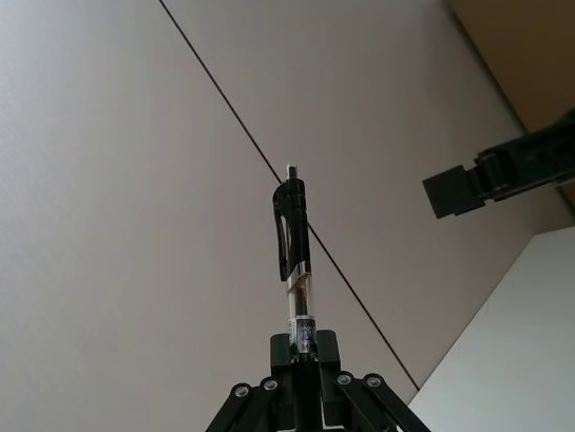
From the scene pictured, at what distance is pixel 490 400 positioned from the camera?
0.49 meters

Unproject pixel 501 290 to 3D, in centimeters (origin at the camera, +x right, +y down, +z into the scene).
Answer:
(35.3, 12.3, 68.4)

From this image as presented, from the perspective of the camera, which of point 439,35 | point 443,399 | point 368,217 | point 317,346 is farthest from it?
point 439,35

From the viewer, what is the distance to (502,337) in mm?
578

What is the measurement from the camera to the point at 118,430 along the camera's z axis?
0.41 metres

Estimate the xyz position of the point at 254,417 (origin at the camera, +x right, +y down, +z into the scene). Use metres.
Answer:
(-0.011, 0.068, 0.141)

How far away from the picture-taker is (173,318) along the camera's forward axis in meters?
0.46

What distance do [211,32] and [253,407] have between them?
1.789ft

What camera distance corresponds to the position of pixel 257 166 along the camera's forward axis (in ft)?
1.83

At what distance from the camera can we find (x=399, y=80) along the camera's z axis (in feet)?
2.37

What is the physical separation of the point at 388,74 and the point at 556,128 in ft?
1.96

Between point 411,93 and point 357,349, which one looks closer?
point 357,349

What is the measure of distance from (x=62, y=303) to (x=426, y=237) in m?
0.51

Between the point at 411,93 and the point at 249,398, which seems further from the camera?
the point at 411,93

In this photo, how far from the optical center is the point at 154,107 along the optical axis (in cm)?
51.3

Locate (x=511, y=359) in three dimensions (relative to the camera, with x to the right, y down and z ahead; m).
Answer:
(0.286, 0.183, 0.532)

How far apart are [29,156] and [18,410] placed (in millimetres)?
250

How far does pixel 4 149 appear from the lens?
1.413 feet

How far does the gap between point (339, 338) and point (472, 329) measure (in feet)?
0.76

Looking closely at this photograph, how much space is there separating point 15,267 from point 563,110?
2.884ft

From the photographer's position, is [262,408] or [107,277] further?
[107,277]

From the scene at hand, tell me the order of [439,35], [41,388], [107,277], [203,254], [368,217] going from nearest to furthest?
[41,388] < [107,277] < [203,254] < [368,217] < [439,35]

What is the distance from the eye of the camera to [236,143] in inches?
21.78
